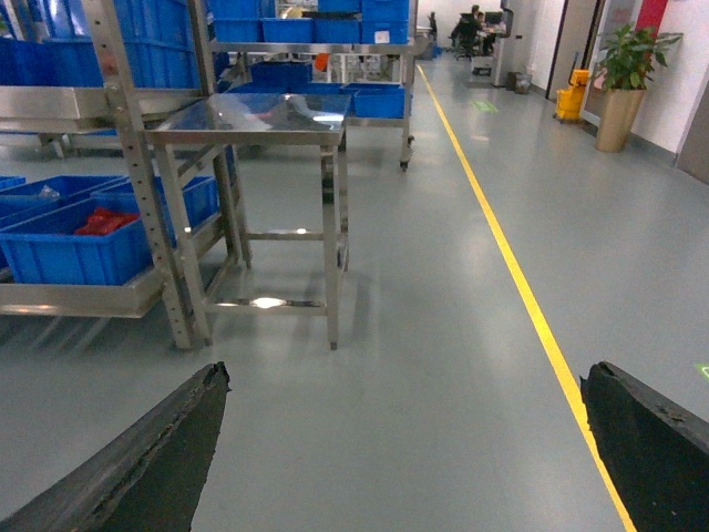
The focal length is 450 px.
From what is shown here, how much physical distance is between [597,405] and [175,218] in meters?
1.43

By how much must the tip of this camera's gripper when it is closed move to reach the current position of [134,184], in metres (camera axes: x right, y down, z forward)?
(-0.656, -0.284, 1.162)

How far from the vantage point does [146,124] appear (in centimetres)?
129.2

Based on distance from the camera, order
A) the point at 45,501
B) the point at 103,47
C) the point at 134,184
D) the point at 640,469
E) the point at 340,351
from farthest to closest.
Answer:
the point at 340,351, the point at 134,184, the point at 103,47, the point at 640,469, the point at 45,501

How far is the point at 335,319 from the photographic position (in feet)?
5.11

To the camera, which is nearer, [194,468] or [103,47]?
[194,468]

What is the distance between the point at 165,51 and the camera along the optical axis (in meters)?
1.53

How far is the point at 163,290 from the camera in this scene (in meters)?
1.47

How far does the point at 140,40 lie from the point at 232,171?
0.59 metres

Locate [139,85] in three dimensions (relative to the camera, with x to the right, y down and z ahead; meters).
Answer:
(-0.737, -0.630, 1.465)

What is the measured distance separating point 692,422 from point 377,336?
1.64 m

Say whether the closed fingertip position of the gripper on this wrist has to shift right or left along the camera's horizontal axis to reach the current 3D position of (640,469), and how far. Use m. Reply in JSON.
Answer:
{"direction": "right", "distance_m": 0.043}

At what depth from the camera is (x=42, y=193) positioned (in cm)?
190.1

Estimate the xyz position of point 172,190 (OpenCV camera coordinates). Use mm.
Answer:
(-562, -255, 1316)

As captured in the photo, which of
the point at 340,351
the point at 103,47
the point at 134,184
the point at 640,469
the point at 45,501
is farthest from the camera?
the point at 340,351

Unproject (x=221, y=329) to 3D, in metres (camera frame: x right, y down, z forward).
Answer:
(-0.549, 0.210, 1.737)

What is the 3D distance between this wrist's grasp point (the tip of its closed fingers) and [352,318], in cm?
171.6

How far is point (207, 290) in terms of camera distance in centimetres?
183.5

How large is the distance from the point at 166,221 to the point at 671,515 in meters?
1.52

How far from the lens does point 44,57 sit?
1.58 m

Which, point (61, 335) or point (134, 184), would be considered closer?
point (134, 184)

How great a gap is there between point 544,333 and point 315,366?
90.0 cm

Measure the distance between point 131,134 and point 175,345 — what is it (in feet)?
2.59

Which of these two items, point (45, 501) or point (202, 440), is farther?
point (202, 440)

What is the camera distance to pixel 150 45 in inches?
56.68

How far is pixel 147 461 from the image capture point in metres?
0.07

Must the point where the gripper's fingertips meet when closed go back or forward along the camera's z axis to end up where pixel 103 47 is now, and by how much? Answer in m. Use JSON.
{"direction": "forward", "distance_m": 0.975}
